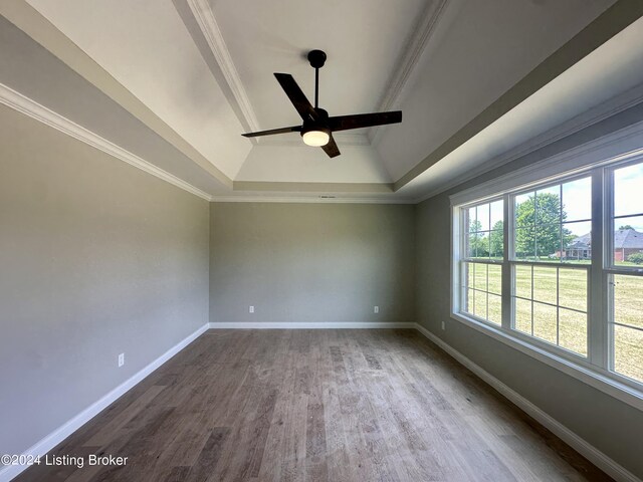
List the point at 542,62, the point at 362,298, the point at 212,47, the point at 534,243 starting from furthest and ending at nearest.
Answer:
the point at 362,298 → the point at 534,243 → the point at 212,47 → the point at 542,62

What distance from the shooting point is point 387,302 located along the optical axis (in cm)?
497

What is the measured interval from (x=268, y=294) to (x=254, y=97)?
3.29 m

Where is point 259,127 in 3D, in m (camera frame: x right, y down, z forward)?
(-0.82, -1.51, 3.46)

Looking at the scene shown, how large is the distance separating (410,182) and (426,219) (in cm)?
107

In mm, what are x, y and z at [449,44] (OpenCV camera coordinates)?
(944, -1447, 1928)

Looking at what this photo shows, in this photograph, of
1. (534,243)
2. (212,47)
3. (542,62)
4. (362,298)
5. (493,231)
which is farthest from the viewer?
(362,298)

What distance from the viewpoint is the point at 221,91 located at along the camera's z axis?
2.59 meters

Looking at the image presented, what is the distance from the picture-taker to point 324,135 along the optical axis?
6.74ft

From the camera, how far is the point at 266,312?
488 cm

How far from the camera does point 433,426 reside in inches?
86.7

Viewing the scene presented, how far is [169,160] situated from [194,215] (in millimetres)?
1513

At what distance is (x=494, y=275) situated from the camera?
10.0 feet

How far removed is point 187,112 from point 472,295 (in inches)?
155

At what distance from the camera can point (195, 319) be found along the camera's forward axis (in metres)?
4.34

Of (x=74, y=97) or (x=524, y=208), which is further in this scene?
(x=524, y=208)

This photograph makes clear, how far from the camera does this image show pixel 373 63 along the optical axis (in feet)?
7.79

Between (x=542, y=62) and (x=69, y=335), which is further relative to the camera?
(x=69, y=335)

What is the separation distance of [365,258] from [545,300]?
113 inches

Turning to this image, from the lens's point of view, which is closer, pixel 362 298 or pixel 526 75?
pixel 526 75

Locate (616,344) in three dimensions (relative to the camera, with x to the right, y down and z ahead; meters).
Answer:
(2.03, 0.71, 1.80)

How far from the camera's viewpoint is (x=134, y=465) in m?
1.80

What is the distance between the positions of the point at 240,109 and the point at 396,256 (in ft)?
11.7
